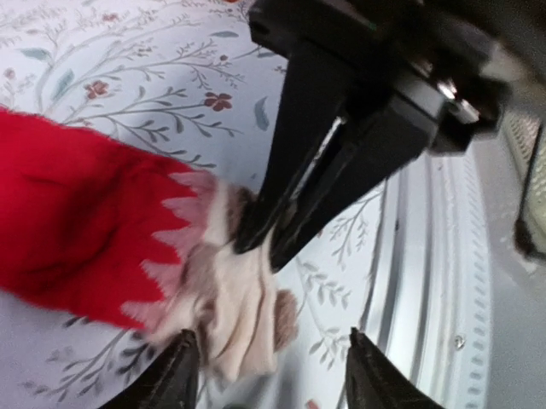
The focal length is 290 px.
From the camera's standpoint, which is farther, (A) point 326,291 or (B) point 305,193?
(A) point 326,291

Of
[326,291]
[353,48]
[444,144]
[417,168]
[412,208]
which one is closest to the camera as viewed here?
[353,48]

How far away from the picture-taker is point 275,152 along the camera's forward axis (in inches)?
3.61

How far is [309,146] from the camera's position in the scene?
0.291ft

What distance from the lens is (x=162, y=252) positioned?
99mm

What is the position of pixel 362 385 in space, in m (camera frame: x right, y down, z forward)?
(0.028, 0.057, 0.074)

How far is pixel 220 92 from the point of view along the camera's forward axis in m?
0.17

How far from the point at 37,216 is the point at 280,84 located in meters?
0.17

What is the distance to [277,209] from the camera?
100 mm

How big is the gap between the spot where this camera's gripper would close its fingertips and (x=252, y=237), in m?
0.04

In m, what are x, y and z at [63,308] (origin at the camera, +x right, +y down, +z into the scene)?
(-0.076, 0.040, 0.084)

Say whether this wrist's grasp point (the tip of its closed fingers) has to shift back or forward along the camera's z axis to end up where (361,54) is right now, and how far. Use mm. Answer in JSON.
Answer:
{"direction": "back", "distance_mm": 18}

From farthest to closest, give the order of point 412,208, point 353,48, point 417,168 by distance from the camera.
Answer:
point 417,168 > point 412,208 > point 353,48

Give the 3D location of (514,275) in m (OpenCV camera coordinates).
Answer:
(0.237, 0.073, 0.208)

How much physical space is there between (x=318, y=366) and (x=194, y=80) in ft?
0.56

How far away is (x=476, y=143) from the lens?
308 mm

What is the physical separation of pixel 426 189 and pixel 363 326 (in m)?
0.13

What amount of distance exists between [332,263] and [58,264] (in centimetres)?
12.2

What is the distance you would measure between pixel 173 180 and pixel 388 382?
0.10m

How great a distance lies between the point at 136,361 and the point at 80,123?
0.12 m

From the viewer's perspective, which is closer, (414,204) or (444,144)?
(444,144)

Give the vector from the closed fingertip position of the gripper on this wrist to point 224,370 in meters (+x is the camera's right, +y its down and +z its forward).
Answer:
(-0.017, 0.011, 0.000)

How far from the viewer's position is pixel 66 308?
8.3 centimetres

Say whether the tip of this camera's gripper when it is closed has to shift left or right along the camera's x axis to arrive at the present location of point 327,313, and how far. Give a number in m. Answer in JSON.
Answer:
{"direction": "right", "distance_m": 0.026}

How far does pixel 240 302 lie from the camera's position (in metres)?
0.10

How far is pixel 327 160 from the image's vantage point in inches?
3.82
